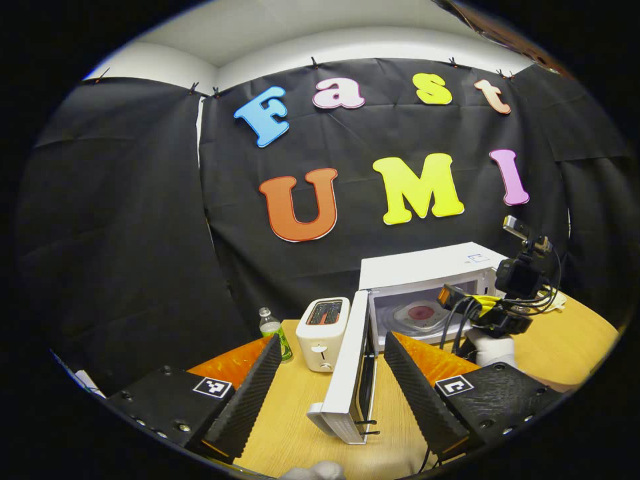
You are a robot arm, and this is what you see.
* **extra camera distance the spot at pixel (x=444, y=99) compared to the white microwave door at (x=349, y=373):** 0.459 meters
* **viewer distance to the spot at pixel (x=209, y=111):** 0.775 meters
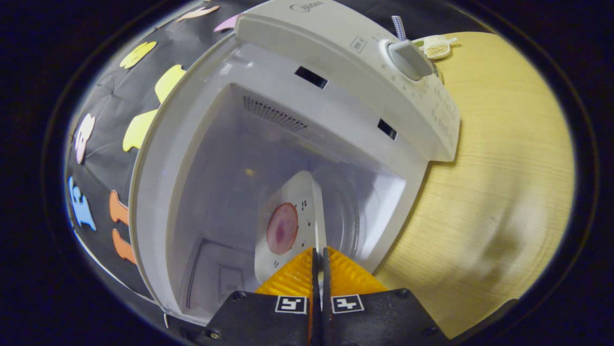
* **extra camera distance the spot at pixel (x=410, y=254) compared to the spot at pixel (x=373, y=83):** 0.040 meters
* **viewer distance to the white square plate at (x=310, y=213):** 0.159 meters
